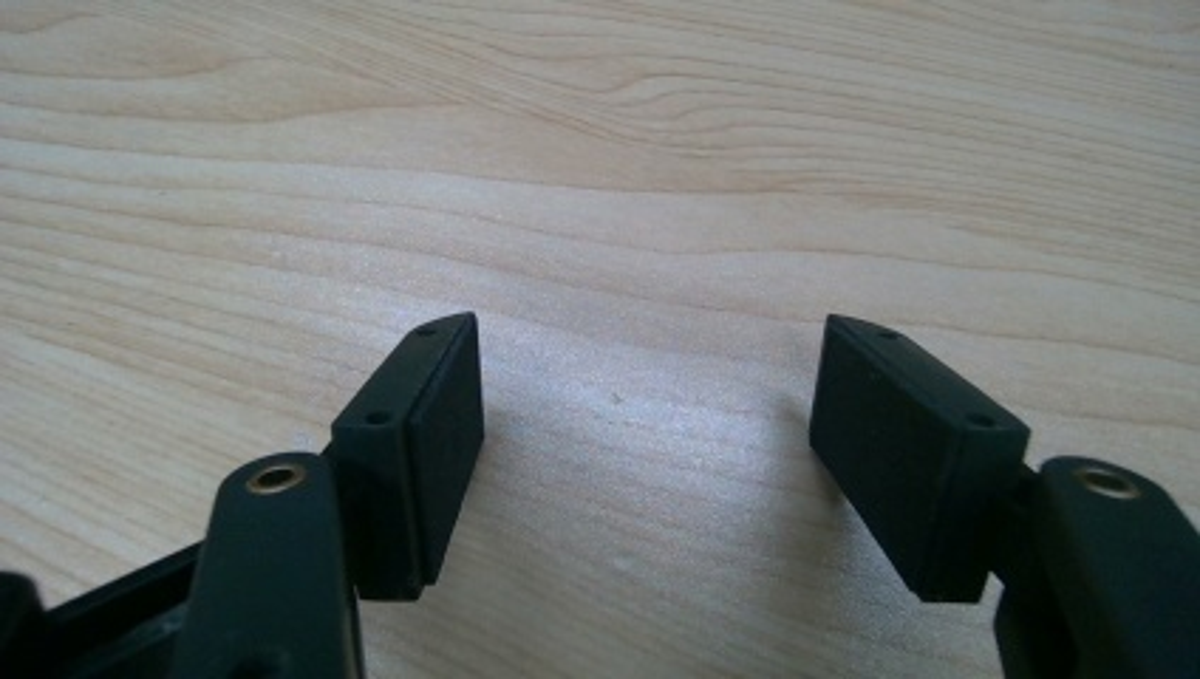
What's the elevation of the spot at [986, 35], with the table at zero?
It's 0.0 centimeters up.
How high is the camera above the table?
The camera is at 10.3 centimeters.
